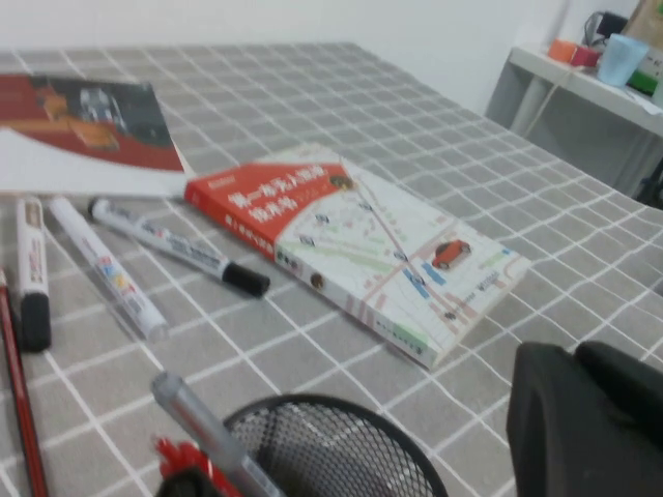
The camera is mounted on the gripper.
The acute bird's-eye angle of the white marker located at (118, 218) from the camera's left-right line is 22 degrees.
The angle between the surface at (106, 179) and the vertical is 89 degrees.
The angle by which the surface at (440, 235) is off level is 1 degree.
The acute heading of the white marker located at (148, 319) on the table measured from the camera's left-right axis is 49 degrees.
